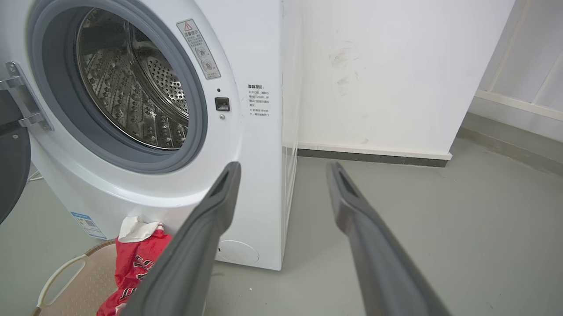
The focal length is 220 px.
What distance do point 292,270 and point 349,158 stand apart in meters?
0.612

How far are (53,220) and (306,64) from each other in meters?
1.119

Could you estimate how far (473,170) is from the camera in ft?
3.181

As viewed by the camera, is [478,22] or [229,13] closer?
[229,13]

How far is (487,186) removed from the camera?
0.875 meters

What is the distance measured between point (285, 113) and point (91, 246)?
30.59 inches

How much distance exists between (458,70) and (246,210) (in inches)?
35.38

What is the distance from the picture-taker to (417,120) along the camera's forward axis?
0.894 metres

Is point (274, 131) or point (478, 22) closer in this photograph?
point (274, 131)

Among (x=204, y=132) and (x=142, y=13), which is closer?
(x=142, y=13)

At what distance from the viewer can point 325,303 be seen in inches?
21.27

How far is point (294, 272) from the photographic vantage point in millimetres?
609

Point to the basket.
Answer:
(70,281)

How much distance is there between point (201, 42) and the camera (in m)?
0.306

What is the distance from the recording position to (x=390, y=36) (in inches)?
29.77

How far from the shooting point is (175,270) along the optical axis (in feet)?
0.197

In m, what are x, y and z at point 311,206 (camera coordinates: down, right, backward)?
(0.195, 0.119, -0.815)

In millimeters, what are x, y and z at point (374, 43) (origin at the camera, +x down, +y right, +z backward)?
(-404, 342, -777)
